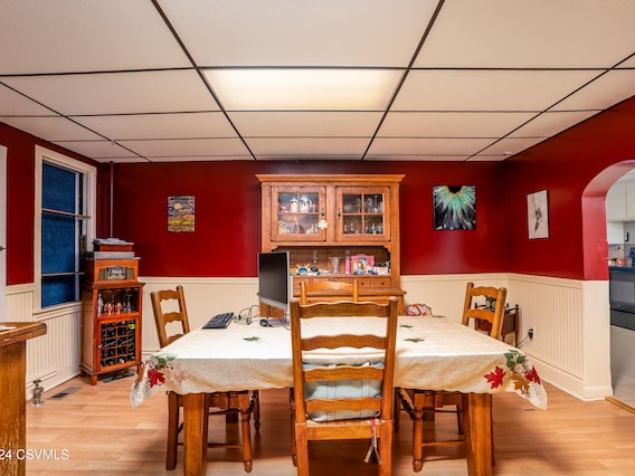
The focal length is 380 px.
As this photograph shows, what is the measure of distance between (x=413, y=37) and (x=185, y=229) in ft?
10.8

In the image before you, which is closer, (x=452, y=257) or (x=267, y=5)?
(x=267, y=5)

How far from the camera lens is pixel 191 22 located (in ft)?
5.51

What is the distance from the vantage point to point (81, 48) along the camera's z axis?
1.90m

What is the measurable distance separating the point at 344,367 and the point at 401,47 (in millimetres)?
1541

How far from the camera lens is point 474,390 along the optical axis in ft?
5.79

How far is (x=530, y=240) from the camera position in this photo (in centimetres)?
386

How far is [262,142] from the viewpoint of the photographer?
140 inches

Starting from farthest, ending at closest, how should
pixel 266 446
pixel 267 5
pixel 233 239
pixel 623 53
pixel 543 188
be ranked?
pixel 233 239 > pixel 543 188 > pixel 266 446 > pixel 623 53 > pixel 267 5

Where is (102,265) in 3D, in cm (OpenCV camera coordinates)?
(-204, 26, 370)

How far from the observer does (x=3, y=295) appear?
3.01 meters

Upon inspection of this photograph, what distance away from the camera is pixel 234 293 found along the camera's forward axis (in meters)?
4.25

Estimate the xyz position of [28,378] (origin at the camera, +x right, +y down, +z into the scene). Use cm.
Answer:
(-237, 115, 322)

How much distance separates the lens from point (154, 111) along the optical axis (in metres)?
2.73

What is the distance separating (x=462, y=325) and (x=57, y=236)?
12.3 feet

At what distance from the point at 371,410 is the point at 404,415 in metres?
1.29

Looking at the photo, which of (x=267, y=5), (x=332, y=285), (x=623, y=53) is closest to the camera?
(x=267, y=5)

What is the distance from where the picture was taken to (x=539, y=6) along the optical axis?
154 cm

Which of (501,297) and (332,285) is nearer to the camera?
(501,297)

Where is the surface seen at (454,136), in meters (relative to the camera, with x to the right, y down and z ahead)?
(1.22, -0.90, 3.34)

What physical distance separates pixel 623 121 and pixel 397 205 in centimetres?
192

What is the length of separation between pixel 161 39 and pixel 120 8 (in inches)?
9.3

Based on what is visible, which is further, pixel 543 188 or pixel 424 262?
pixel 424 262
